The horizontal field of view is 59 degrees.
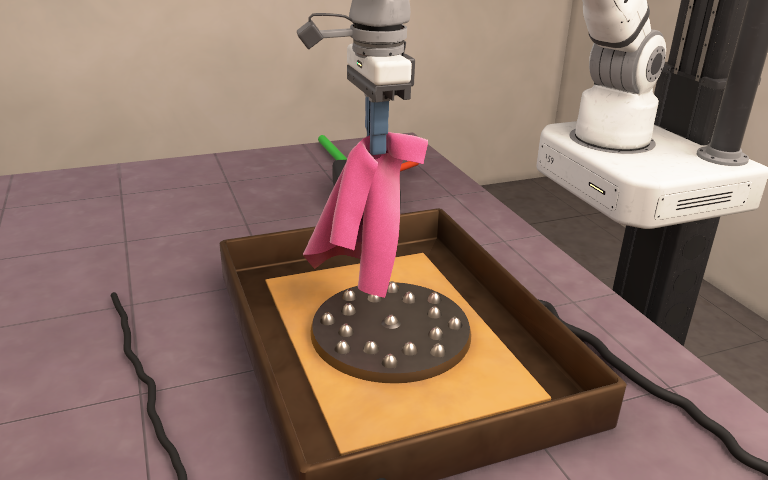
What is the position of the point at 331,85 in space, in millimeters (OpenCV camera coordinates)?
(-220, -647, 2822)

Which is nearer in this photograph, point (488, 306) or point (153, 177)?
point (488, 306)

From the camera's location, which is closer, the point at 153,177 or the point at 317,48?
the point at 153,177

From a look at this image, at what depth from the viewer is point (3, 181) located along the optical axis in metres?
1.455

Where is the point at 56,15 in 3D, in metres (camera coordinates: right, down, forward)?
(-1.141, -0.782, 2.348)

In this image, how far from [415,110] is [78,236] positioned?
6.540 feet

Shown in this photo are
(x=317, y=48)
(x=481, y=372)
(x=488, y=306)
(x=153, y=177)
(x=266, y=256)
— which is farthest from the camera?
(x=317, y=48)

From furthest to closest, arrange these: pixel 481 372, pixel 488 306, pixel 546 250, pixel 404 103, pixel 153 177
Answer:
pixel 404 103
pixel 153 177
pixel 546 250
pixel 488 306
pixel 481 372

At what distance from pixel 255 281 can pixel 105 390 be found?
29.7cm

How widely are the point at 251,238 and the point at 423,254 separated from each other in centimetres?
29.5

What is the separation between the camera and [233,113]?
2.726 m

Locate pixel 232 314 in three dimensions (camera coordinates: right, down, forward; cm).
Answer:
(-23.1, 11.4, 102.9)

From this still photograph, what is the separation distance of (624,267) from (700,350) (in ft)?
2.538

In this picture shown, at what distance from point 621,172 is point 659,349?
0.353 meters

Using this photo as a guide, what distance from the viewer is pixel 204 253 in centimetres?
119.5

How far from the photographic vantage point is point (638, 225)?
3.907 feet

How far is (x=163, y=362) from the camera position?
0.923 metres

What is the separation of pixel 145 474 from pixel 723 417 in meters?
0.702

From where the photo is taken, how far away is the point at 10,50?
7.693 feet

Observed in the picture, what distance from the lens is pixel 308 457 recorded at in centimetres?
76.1

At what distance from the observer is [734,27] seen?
124.9 cm

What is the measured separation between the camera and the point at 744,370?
208.5cm

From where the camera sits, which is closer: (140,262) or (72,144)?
(140,262)
